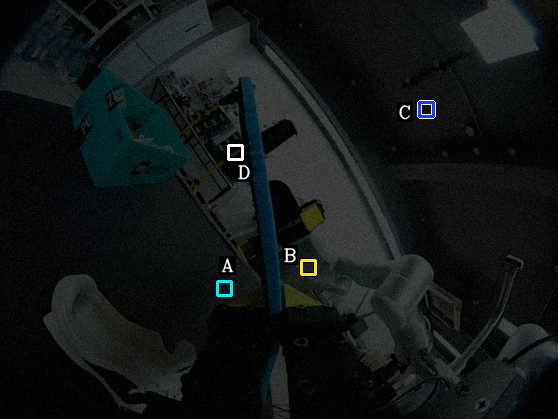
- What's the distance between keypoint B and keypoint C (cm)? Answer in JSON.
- {"result_cm": 255.4}
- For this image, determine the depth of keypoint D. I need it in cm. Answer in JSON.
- {"result_cm": 238.9}
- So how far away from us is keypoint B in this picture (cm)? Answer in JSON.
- {"result_cm": 47.5}
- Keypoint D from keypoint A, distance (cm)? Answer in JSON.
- {"result_cm": 204.3}
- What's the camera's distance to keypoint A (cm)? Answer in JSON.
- {"result_cm": 64.1}
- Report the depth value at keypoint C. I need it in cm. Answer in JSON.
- {"result_cm": 170.5}
